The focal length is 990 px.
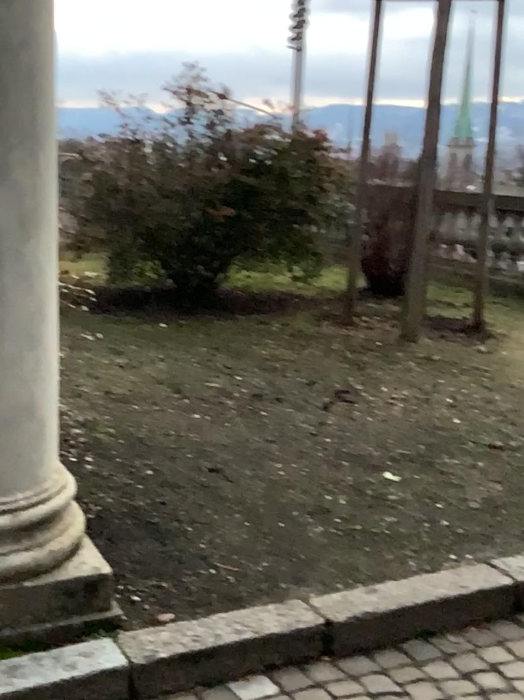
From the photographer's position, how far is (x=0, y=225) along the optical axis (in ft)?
8.43

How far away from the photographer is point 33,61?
255 cm

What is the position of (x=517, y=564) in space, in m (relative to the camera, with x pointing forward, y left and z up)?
(3.25, -0.82, -0.69)

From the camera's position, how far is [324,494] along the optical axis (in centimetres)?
378

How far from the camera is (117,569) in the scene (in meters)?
3.11

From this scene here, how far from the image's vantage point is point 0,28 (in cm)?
244

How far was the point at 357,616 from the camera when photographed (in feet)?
9.68

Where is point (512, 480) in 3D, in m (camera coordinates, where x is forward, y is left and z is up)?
(4.06, -1.00, -0.52)

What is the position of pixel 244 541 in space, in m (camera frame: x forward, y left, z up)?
(3.36, 0.06, -0.64)

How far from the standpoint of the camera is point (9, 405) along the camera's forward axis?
8.82ft

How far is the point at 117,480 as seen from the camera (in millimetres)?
3743

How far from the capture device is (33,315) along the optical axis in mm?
2710
